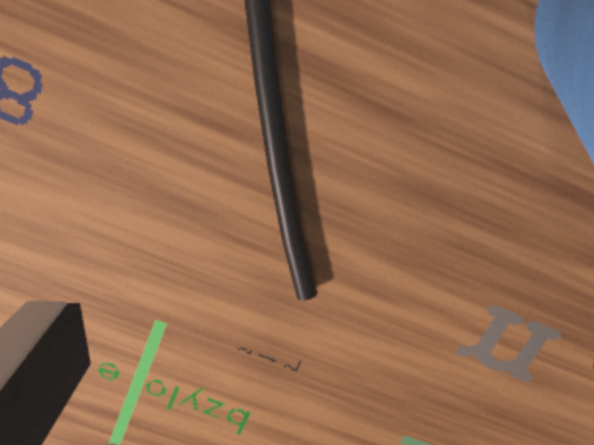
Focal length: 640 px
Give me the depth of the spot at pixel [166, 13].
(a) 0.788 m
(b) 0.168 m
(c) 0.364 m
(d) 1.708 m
b
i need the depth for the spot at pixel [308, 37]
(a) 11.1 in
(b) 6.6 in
b
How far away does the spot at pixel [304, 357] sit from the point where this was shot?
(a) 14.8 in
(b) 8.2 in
b
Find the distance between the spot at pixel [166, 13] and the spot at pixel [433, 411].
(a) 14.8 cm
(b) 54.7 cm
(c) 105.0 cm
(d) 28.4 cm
a
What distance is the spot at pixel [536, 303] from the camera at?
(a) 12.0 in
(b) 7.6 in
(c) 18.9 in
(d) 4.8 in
b
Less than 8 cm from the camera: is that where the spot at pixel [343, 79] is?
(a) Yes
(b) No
b
